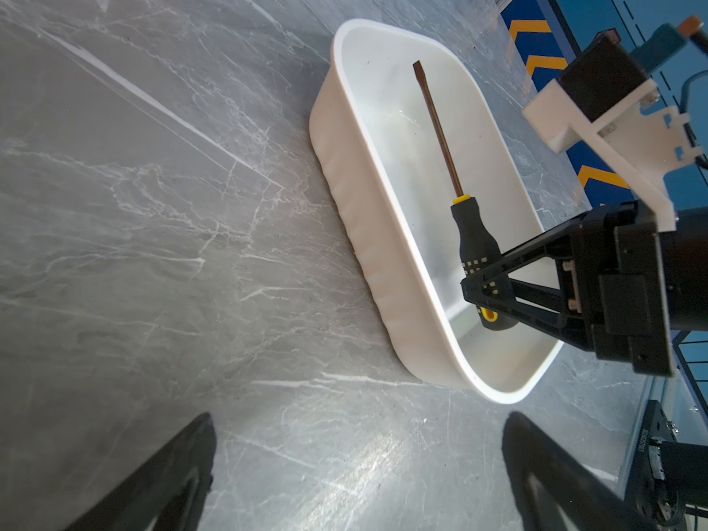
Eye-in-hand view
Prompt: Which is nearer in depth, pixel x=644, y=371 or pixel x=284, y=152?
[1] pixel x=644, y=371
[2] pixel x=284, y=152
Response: 1

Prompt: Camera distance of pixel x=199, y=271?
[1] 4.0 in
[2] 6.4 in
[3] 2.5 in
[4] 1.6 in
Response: 2

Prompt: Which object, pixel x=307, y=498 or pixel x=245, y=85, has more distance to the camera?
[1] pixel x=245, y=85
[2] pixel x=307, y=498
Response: 1

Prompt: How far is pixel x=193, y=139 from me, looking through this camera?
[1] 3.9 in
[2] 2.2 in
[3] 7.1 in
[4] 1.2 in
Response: 3

